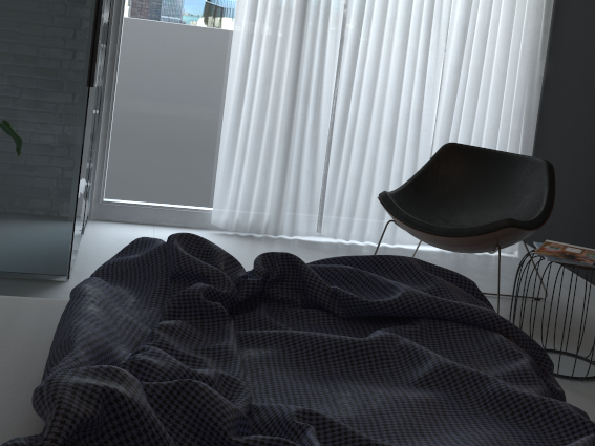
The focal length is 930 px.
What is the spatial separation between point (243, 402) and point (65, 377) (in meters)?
0.44

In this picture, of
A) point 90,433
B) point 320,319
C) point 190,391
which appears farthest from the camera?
point 320,319

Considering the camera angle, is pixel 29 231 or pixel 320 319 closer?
pixel 320 319

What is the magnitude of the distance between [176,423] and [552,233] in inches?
158

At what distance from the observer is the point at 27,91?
384 cm

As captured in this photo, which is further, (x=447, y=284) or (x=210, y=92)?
(x=210, y=92)

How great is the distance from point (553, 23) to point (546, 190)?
1.30m

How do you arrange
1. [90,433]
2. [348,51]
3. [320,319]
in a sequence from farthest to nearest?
[348,51]
[320,319]
[90,433]

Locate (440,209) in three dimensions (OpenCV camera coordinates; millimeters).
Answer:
(727, -70, 4725)

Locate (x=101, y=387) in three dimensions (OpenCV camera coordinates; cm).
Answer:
(-25, 21, 124)

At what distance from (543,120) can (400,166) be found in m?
0.88

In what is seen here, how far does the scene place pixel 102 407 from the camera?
1242mm

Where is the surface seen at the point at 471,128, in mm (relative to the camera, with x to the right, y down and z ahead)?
(1010, -544, 5316)

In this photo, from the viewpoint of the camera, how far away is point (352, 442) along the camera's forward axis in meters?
1.52

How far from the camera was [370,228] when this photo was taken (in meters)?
5.42

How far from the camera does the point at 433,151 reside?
5.36m

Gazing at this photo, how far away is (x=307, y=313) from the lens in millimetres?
2116

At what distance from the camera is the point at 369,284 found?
2165 mm

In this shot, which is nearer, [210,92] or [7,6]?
[7,6]

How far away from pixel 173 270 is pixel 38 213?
2.03m

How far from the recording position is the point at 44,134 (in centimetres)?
389

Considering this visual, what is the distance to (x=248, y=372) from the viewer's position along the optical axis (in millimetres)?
1844

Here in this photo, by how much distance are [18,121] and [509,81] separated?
285 cm
